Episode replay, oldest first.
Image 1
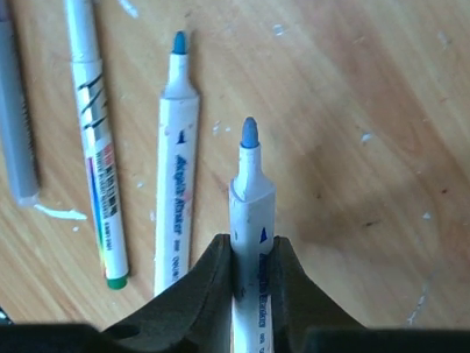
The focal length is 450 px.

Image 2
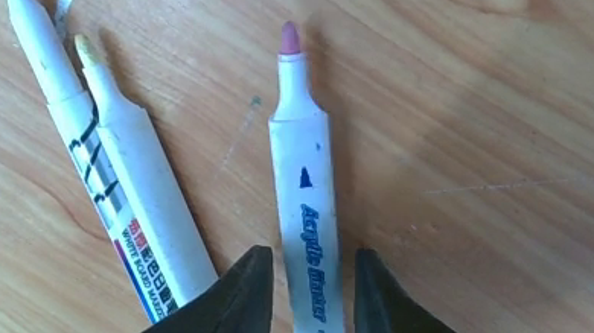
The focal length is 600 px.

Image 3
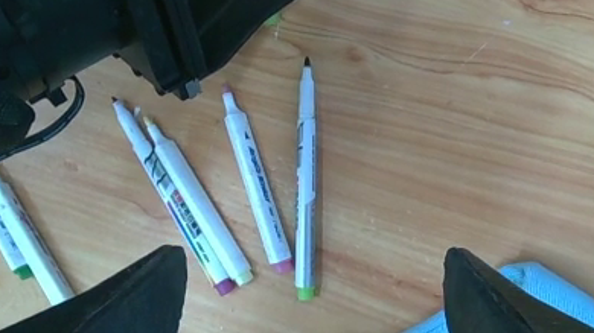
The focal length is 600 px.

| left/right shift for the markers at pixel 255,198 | 0.040 m to the left |
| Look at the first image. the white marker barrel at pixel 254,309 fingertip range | 0.020 m |
